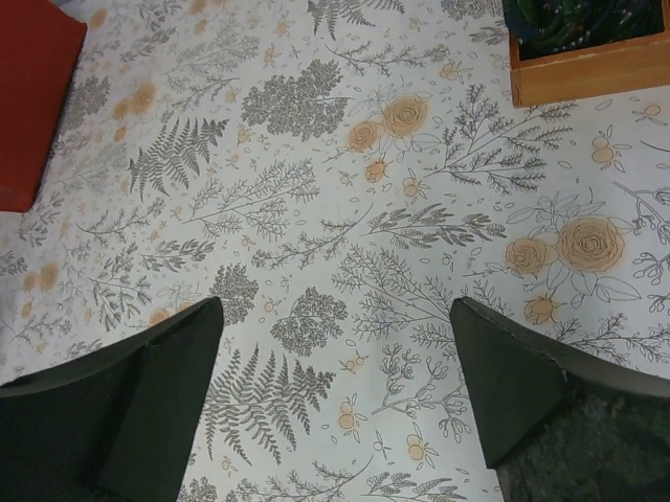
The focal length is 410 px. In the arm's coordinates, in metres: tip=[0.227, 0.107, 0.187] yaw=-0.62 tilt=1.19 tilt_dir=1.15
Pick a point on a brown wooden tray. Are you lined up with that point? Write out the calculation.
Brown wooden tray: at (635, 63)
Where the gripper would land if lowered vertically: (444, 337)
Gap right in the picture ≈ 0.142 m
Gap up in the picture ≈ 0.168 m
Picture right, in the arm's axes = (cos(yaw), sin(yaw)) = (cos(-0.62), sin(-0.62)) = (0.814, -0.581)
Picture up, in the arm's axes = (-sin(yaw), cos(yaw)) = (0.581, 0.814)
Move = gap right × picture right + gap up × picture up = 0.142 × (0.814, -0.581) + 0.168 × (0.581, 0.814) = (0.213, 0.054) m
Goal = tip + move = (0.227, 0.107) + (0.213, 0.054) = (0.440, 0.161) m
Length of the move = √(0.213² + 0.054²) = 0.220 m
Lined up (within 0.02 m)? 0.220 ≥ 0.02, so no
